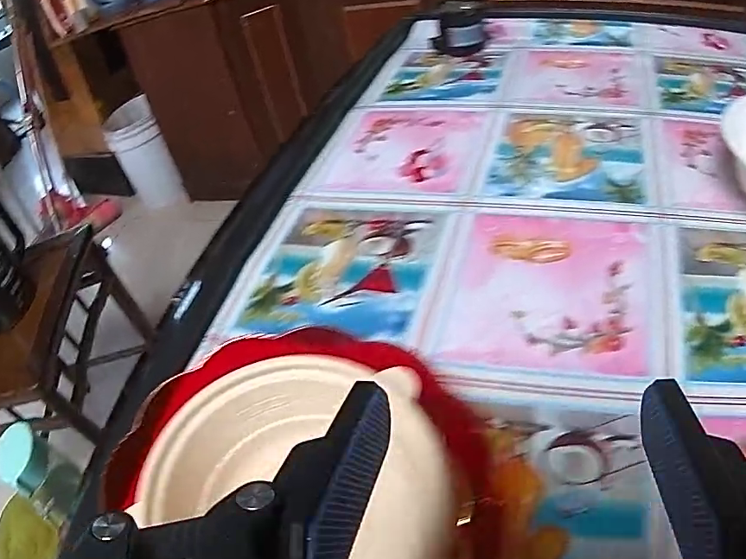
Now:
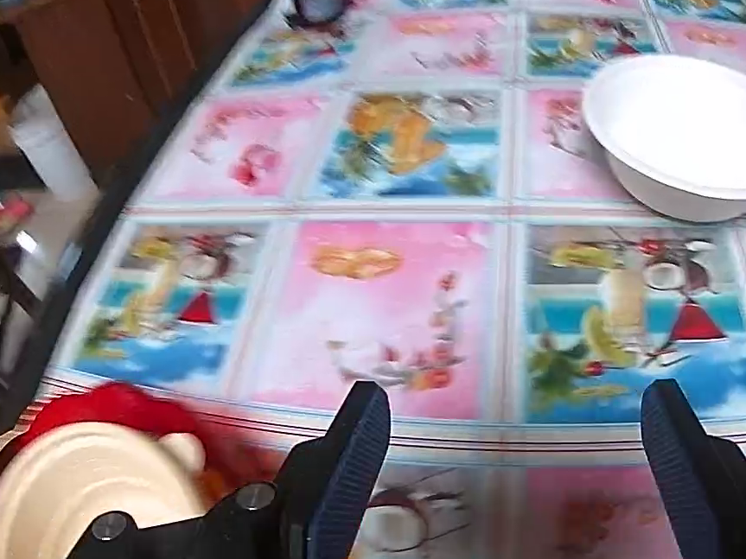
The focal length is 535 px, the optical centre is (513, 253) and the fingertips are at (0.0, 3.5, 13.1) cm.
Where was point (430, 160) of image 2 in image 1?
[586, 172]
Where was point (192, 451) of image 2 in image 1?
[410, 383]
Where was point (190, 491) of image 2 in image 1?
[411, 414]
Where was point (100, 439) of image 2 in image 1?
[302, 372]
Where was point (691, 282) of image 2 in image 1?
out of view
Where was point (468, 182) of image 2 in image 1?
[623, 192]
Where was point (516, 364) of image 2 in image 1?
[676, 334]
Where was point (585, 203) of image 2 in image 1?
[722, 213]
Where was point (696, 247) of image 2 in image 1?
out of view
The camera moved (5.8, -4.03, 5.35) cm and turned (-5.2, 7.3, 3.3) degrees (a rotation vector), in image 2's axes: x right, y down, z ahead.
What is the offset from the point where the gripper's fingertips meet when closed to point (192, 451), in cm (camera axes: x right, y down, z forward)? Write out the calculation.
Same point in image 1: (410, 383)
Lens distortion: too large to triangulate
Estimated depth ≈ 18.0 cm
Right of the camera ≈ -13.2 cm
Down from the camera ≈ 8.2 cm
From the fingertips = (right, down, depth) − fingertips = (-13.2, 8.2, 18.0) − (0.0, 3.5, 13.1) = (-13.2, 4.7, 4.9) cm
Between the fingers? no
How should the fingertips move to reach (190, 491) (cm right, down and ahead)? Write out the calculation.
Same point in image 1: (411, 414)
Lens distortion: too large to triangulate
Estimated depth ≈ 16.1 cm
Right of the camera ≈ -12.3 cm
Down from the camera ≈ 9.1 cm
From the fingertips = (right, down, depth) − fingertips = (-12.3, 9.1, 16.1) − (0.0, 3.5, 13.1) = (-12.3, 5.6, 3.0) cm
Between the fingers? no
